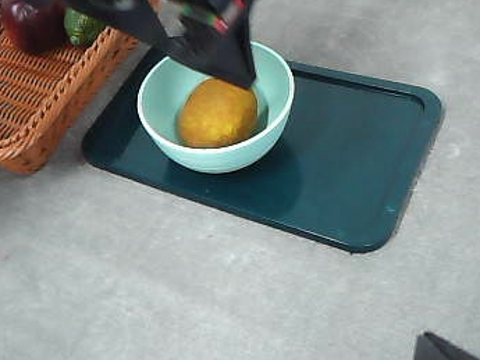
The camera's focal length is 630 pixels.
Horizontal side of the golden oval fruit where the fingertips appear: left
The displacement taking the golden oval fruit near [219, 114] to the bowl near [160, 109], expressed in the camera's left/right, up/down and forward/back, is 1.8 inches to the left, 0.3 inches up and 0.9 inches forward.
